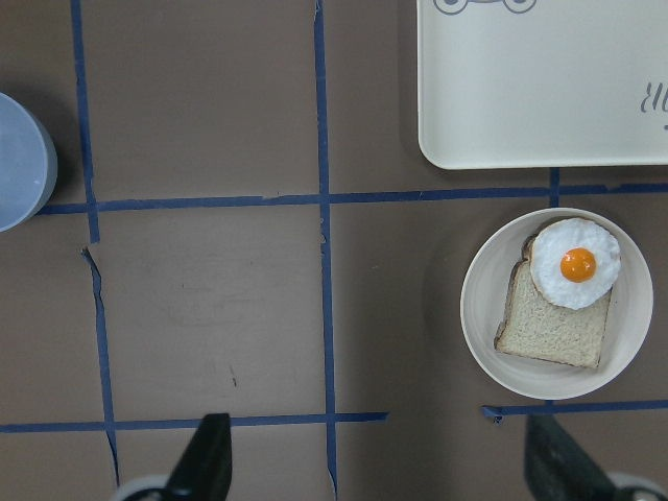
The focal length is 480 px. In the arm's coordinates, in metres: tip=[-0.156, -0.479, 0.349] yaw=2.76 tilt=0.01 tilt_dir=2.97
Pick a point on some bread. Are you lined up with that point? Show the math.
Bread: at (539, 329)
Spot straight below the gripper: (344, 271)
Offset right in the image ≈ 0.203 m
Offset up in the image ≈ -0.060 m
Image right, in the arm's axes = (cos(yaw), sin(yaw)) = (cos(2.76), sin(2.76)) = (-0.928, 0.372)
Image up, in the arm's axes = (-sin(yaw), cos(yaw)) = (-0.372, -0.928)
Move = offset right × image right + offset up × image up = 0.203 × (-0.928, 0.372) + (-0.060) × (-0.372, -0.928) = (-0.166, 0.131) m
New position = tip + move = (-0.156, -0.479) + (-0.166, 0.131) = (-0.322, -0.348) m
Distance to move = √((-0.166)² + 0.131²) = 0.211 m
Lined up (within 0.02 m)? 0.211 ≥ 0.02, so no
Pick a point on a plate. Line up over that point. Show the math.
Plate: at (532, 378)
Spot straight below the gripper: (344, 271)
Offset right in the image ≈ 0.202 m
Offset up in the image ≈ -0.116 m
Image right, in the arm's axes = (cos(yaw), sin(yaw)) = (cos(2.76), sin(2.76)) = (-0.928, 0.372)
Image up, in the arm's axes = (-sin(yaw), cos(yaw)) = (-0.372, -0.928)
Move = offset right × image right + offset up × image up = 0.202 × (-0.928, 0.372) + (-0.116) × (-0.372, -0.928) = (-0.144, 0.183) m
New position = tip + move = (-0.156, -0.479) + (-0.144, 0.183) = (-0.300, -0.296) m
Distance to move = √((-0.144)² + 0.183²) = 0.233 m
Lined up before moving (within 0.02 m)? 0.233 ≥ 0.02, so no
